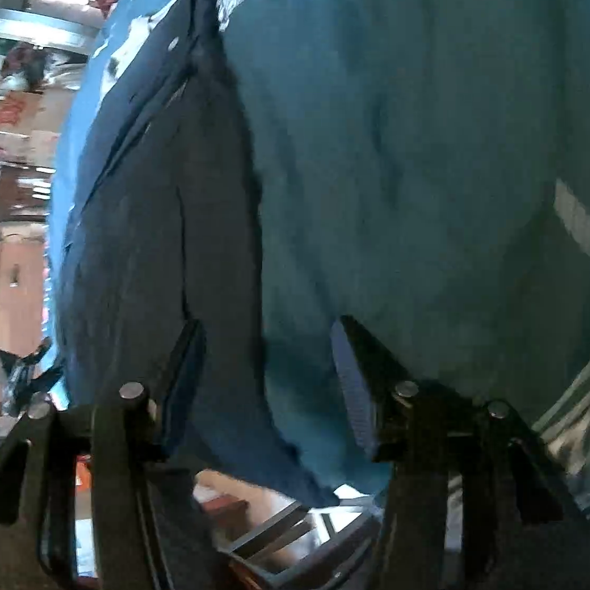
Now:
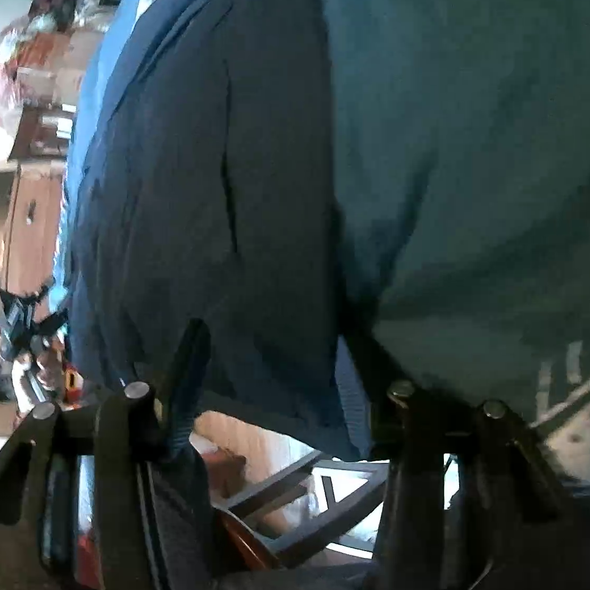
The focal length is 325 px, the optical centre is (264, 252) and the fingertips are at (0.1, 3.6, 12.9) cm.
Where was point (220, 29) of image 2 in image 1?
[171, 149]
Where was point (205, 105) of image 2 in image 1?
[164, 217]
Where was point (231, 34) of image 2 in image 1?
[181, 157]
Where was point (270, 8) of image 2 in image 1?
[210, 130]
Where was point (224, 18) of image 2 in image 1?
[173, 139]
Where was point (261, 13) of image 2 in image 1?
[205, 140]
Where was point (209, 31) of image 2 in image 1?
[163, 147]
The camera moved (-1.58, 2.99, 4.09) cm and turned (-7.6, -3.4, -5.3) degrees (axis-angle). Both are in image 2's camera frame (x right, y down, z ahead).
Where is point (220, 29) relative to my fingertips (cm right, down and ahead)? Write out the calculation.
Same point in image 1: (171, 149)
Lens distortion: too large to triangulate
Depth by eye ≈ 16.9 cm
Right of the camera ≈ -2.8 cm
Down from the camera ≈ -14.1 cm
Offset = (right, down, depth) − fingertips = (-2.8, -14.1, 16.9) − (0.1, 3.6, 12.9) = (-2.9, -17.7, 4.0) cm
Between the fingers? no
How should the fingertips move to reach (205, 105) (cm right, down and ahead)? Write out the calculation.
Same point in image 1: (164, 217)
Lens distortion: too large to triangulate
Depth by eye ≈ 17.4 cm
Right of the camera ≈ -3.5 cm
Down from the camera ≈ -8.6 cm
Offset = (right, down, depth) − fingertips = (-3.5, -8.6, 17.4) − (0.1, 3.6, 12.9) = (-3.6, -12.2, 4.5) cm
Between the fingers? no
